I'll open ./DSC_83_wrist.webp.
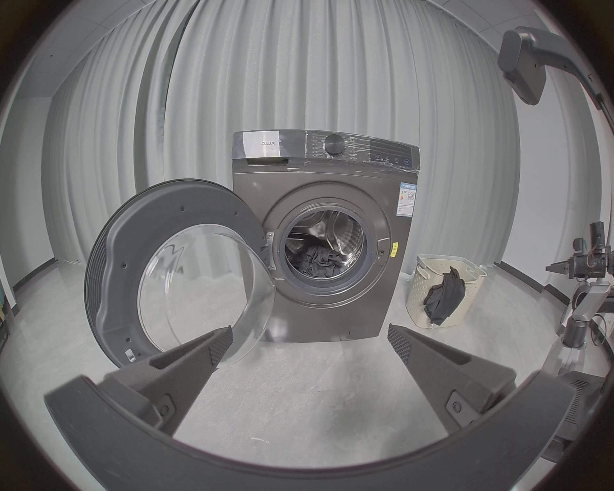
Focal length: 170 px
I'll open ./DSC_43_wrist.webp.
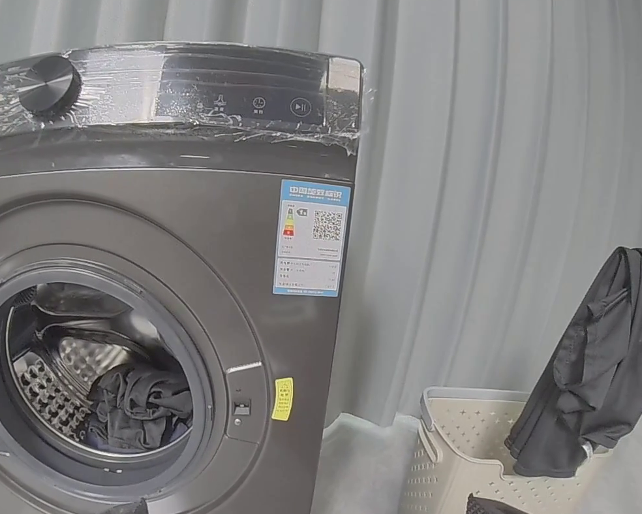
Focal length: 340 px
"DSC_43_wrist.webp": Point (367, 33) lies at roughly 0.85 meters from the camera.
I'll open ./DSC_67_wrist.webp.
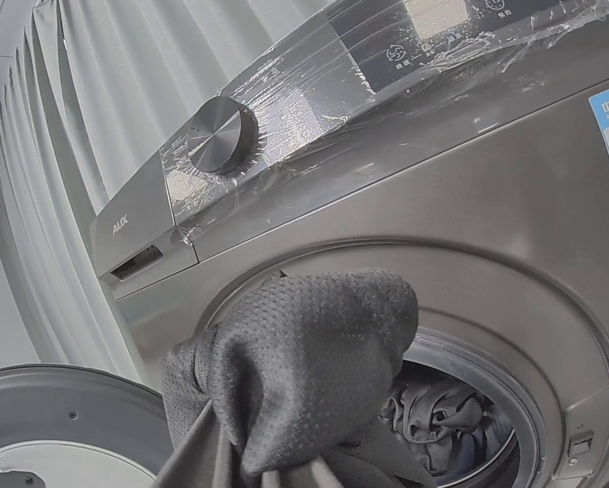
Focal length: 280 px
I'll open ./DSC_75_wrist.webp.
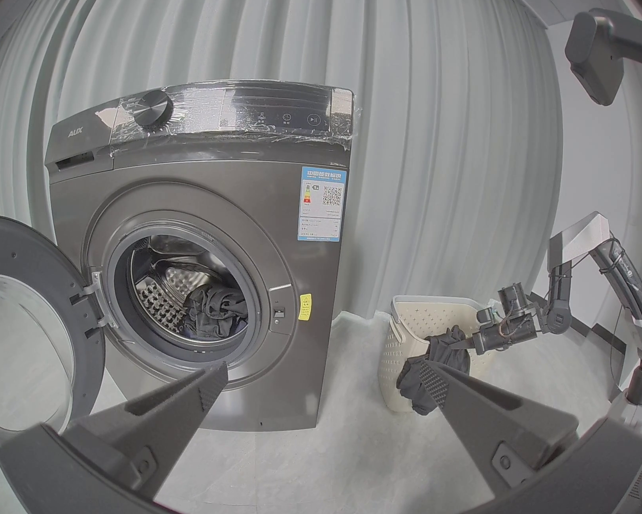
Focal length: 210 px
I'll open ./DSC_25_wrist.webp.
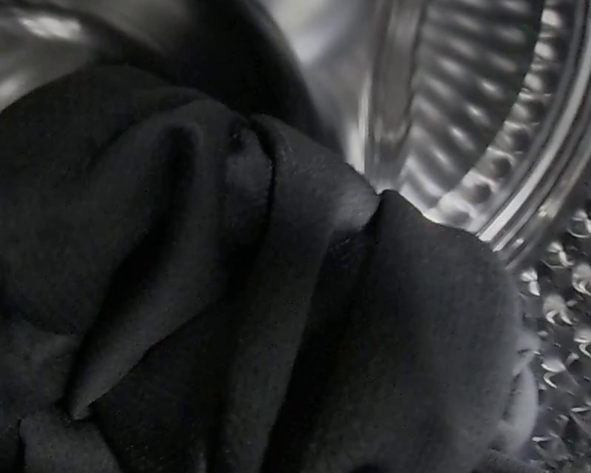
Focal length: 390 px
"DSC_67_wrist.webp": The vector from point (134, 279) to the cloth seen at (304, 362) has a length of 0.33 meters.
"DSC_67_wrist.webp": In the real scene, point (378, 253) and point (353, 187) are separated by 0.05 meters, point to point.
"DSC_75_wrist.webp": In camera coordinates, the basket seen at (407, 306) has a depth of 0.72 meters.
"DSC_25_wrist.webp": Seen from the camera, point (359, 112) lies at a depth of 0.16 meters.
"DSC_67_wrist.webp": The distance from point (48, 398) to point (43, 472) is 0.10 meters.
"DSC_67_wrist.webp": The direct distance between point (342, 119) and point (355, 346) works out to 0.14 meters.
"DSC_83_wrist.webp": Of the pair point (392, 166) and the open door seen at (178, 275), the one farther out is point (392, 166).
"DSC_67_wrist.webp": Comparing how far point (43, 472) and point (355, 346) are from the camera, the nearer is point (355, 346).
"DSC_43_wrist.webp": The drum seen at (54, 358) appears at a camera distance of 0.57 meters.
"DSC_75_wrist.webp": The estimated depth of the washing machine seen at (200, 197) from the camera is 0.28 meters.
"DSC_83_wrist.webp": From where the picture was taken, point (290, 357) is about 0.64 meters away.
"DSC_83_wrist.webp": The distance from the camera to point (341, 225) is 0.81 meters.
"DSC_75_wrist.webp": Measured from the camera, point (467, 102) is 0.78 meters away.
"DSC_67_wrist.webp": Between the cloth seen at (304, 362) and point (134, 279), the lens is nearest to the cloth seen at (304, 362).
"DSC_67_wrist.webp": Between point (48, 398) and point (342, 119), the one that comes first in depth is point (342, 119).
